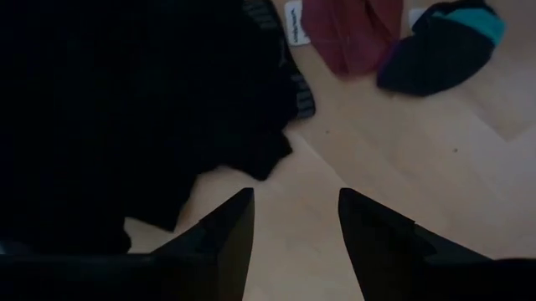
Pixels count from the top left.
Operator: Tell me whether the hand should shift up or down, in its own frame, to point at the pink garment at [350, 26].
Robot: up
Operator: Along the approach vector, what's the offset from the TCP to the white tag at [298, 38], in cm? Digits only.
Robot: 20.9
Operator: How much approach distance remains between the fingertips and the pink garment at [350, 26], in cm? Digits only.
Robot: 19.4
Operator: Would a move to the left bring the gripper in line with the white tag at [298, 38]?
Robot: nope
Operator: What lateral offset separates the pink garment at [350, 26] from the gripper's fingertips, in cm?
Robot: right 6.7
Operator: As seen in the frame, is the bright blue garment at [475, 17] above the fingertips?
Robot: yep
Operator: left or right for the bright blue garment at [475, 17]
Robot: right
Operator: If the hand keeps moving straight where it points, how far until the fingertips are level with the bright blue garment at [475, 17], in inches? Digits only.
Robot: 6.5
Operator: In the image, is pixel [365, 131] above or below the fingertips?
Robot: above
